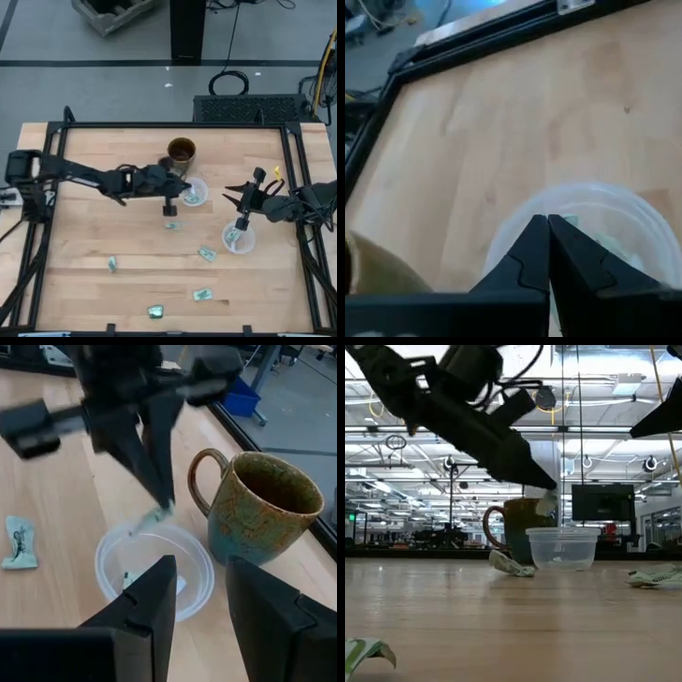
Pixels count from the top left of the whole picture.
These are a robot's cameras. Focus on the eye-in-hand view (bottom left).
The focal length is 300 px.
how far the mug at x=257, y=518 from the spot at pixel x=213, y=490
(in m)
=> 0.181 metres.
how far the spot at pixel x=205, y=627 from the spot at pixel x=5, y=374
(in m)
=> 0.549 metres.
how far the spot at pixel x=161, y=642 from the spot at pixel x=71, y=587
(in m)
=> 0.230 metres.
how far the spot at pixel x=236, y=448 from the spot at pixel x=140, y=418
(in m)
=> 0.370 metres.
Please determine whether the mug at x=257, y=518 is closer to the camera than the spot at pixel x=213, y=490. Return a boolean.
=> True
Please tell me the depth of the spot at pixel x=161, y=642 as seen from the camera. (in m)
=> 0.069 metres.
